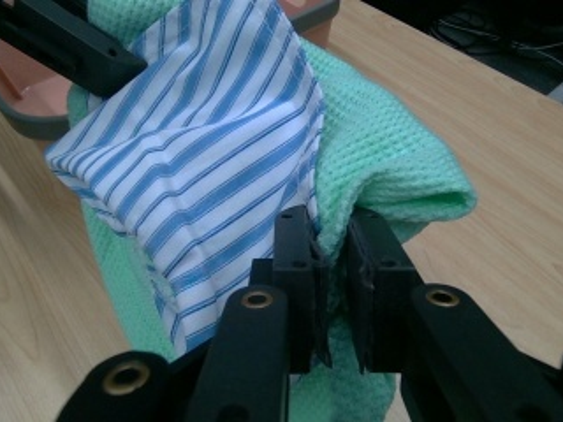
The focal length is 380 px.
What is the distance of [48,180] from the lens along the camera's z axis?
0.996 ft

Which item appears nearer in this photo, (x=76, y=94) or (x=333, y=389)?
(x=333, y=389)

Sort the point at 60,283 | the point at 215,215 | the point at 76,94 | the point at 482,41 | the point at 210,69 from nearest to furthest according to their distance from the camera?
the point at 215,215 → the point at 210,69 → the point at 76,94 → the point at 60,283 → the point at 482,41

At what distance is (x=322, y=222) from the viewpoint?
0.299 ft

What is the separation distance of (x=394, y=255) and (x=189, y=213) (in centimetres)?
5.4

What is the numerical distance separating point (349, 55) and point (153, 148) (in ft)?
1.17

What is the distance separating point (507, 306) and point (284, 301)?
241mm

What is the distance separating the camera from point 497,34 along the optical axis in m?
1.64

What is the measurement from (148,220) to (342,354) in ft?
0.19

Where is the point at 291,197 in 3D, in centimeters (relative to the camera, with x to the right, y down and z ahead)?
(0.3, -0.3, 10.2)

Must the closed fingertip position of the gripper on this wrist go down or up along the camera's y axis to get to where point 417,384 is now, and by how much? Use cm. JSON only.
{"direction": "down", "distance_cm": 2.4}

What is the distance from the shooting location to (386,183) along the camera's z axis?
0.09 metres

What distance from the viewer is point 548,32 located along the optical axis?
1.63 metres

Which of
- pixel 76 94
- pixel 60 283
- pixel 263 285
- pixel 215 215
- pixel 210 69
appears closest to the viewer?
pixel 263 285

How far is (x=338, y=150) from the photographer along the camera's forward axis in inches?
3.75

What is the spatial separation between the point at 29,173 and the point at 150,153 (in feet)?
0.84

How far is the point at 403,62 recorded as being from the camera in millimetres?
408

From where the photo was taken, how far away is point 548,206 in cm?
29.9

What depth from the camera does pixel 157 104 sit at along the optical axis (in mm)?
123

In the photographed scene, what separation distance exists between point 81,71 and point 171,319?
8.9 centimetres

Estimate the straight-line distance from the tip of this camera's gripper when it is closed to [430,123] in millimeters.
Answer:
285

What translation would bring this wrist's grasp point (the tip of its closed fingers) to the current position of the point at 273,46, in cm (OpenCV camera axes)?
(-1.5, -5.6, 0.3)

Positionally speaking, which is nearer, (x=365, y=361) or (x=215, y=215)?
(x=365, y=361)

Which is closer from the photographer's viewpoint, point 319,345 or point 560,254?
point 319,345

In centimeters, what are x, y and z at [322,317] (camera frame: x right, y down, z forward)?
(0.9, 2.2, 8.0)

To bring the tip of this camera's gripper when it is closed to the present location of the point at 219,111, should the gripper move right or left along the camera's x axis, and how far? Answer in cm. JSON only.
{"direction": "left", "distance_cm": 3.2}

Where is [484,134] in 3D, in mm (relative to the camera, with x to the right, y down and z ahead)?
(188, -71, 346)
